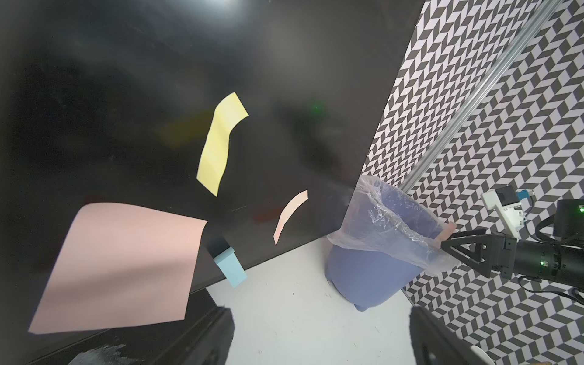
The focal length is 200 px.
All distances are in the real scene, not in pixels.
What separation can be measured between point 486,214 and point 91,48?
0.908m

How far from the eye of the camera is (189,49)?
4.73 inches

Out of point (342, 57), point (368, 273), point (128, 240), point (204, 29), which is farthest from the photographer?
point (368, 273)

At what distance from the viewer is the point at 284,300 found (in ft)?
1.565

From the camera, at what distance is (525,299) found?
0.580 m

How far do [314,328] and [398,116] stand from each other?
553 millimetres

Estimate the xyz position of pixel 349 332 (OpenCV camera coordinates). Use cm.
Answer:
(10.9, 32.1, 49.9)

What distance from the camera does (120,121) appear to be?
0.113 metres

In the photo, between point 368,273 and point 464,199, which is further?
point 464,199

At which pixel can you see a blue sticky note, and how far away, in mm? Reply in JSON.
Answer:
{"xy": [230, 265], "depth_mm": 228}

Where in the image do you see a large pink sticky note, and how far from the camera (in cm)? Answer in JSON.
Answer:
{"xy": [119, 265], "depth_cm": 14.2}

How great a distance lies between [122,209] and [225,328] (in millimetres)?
104

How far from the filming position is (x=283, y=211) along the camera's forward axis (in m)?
0.266

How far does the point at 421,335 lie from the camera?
86 mm

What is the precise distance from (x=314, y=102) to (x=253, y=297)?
0.403 metres

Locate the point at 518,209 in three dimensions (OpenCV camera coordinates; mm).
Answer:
(365, 27, 349)

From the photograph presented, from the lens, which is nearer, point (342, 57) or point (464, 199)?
point (342, 57)

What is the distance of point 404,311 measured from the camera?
0.654 metres

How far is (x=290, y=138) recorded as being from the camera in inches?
8.44
